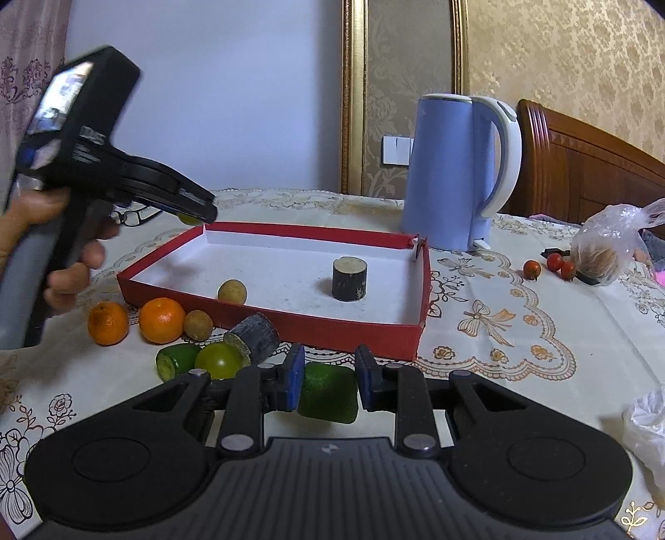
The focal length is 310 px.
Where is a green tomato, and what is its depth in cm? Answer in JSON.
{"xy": [219, 360], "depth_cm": 19.3}
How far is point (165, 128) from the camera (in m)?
0.945
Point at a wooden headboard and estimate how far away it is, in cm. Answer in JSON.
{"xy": [582, 166], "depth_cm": 82.3}
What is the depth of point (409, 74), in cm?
78.9
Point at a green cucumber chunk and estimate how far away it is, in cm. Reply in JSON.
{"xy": [328, 393], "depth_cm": 12.9}
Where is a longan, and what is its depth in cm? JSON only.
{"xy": [232, 292], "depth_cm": 28.0}
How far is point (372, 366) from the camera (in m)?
0.107
